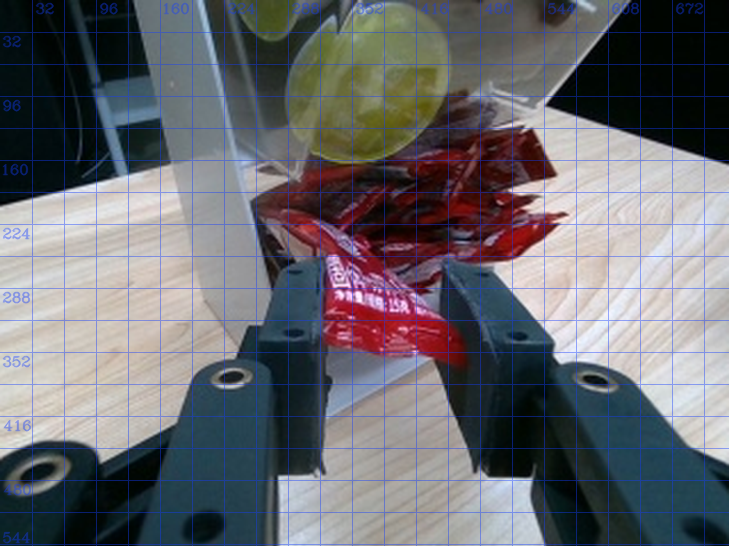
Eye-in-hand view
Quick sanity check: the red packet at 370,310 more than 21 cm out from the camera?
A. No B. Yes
A.
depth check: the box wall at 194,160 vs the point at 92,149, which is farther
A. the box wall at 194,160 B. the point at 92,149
B.
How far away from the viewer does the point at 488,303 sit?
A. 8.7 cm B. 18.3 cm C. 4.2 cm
A.
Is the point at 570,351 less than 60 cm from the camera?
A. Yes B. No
A.
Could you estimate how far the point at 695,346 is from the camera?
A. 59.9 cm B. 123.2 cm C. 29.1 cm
C.
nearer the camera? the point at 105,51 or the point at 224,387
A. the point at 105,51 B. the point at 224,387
B.
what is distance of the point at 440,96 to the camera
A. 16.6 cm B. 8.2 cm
A.
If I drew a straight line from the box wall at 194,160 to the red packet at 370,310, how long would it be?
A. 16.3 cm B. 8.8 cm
A.
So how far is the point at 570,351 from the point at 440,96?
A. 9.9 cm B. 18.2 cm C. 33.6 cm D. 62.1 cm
B.
